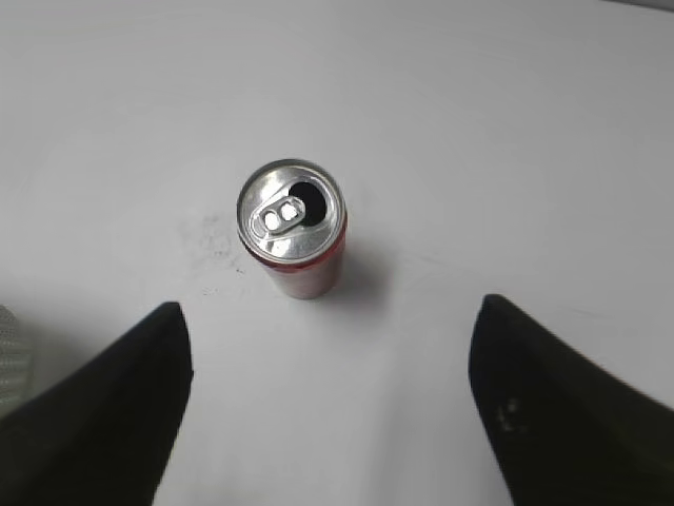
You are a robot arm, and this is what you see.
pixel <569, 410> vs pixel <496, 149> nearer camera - Pixel <569, 410>.
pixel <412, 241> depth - 39.1 cm.
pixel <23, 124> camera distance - 41.6 cm.
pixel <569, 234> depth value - 39.3 cm.
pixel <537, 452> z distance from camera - 9.3 cm.
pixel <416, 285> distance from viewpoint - 38.2 cm.
